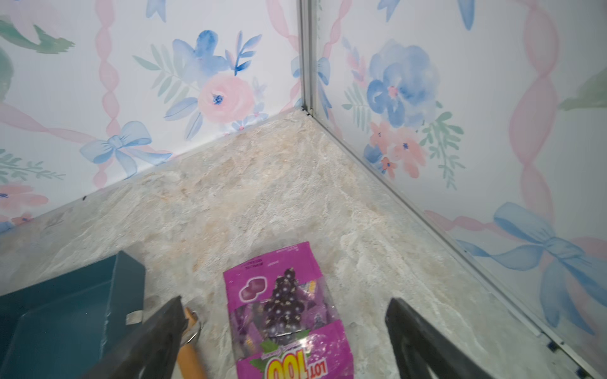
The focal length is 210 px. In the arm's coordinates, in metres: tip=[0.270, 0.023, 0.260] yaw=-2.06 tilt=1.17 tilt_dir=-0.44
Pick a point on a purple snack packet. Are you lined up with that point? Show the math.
Purple snack packet: at (289, 338)
Where the gripper would land, going straight down: (312, 356)
Gap right in the picture ≈ -0.025 m
Gap up in the picture ≈ 0.015 m
Picture right, in the arm's axes = (cos(yaw), sin(yaw)) = (cos(-2.06), sin(-2.06)) = (-0.470, -0.883)
Picture up, in the arm's axes = (-sin(yaw), cos(yaw)) = (0.883, -0.470)
Move = gap right × picture right + gap up × picture up = -0.025 × (-0.470, -0.883) + 0.015 × (0.883, -0.470) = (0.025, 0.015) m
Target = tip + move = (0.270, 0.023) + (0.025, 0.015) = (0.295, 0.038) m
Length of the move = √(0.025² + 0.015²) = 0.029 m
Lined up (within 0.02 m)? 0.029 ≥ 0.02, so no
